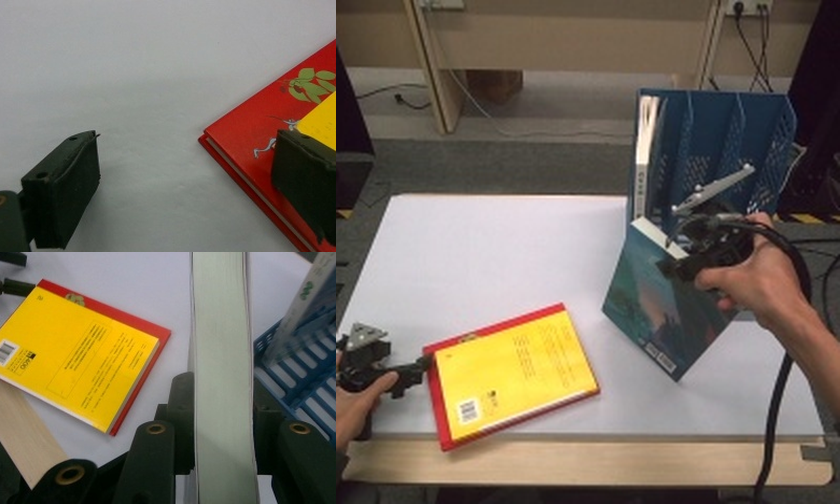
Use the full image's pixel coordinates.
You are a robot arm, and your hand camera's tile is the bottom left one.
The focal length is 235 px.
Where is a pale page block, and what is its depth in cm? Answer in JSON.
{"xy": [222, 379], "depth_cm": 7.5}
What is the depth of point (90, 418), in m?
0.300
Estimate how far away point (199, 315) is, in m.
0.078
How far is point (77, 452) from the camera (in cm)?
31.2
